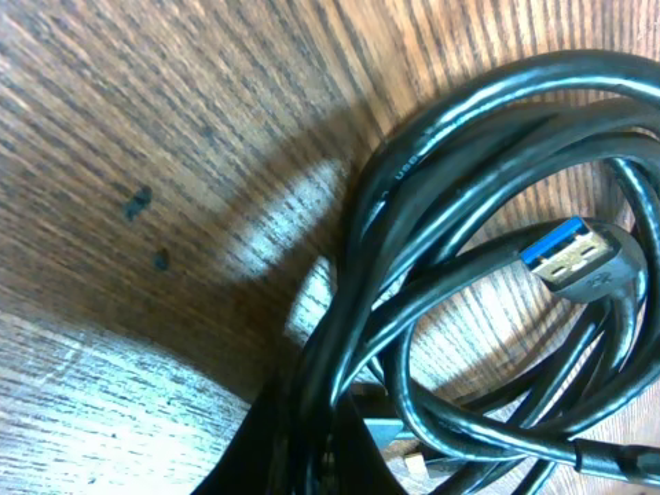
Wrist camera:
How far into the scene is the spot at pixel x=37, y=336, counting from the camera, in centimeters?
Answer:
6.4
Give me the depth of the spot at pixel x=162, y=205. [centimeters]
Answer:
6.3
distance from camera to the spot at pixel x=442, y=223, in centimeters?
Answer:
7.8
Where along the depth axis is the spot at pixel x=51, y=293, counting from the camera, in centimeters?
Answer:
6.2
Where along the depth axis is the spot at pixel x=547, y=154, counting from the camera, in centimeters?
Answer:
7.7
